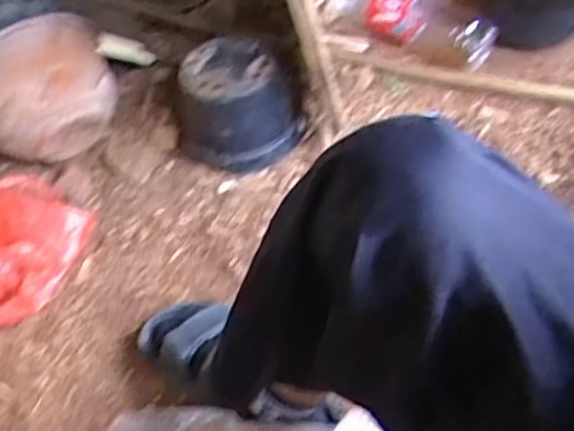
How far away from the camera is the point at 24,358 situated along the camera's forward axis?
0.89 m

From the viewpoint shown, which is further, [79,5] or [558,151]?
[79,5]

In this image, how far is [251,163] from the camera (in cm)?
100.5

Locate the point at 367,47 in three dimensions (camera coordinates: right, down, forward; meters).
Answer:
(0.131, -0.274, 1.154)

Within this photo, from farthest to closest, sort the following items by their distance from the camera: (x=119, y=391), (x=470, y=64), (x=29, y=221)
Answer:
(x=470, y=64) > (x=29, y=221) > (x=119, y=391)

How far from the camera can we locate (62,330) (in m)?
0.91

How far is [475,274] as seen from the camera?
34.8 centimetres

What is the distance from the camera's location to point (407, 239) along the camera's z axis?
34.5 centimetres

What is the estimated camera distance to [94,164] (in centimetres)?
103.1

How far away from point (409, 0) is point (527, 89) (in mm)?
234

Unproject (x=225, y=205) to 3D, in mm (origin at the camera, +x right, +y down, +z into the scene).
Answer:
(-84, -13, 972)

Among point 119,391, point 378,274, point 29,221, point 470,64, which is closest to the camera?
point 378,274

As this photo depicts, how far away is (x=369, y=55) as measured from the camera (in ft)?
3.76

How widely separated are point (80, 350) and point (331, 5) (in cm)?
71.0

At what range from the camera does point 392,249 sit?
1.138 ft

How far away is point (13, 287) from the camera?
91.1 centimetres

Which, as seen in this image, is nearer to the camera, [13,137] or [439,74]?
[13,137]

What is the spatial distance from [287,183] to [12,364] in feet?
1.37

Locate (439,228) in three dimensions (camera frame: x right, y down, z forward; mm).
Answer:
(75, 6, 345)

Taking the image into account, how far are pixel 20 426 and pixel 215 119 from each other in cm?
44.9

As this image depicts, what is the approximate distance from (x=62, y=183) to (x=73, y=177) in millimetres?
18

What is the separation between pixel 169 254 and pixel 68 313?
0.488 ft

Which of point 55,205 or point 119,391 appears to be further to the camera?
point 55,205
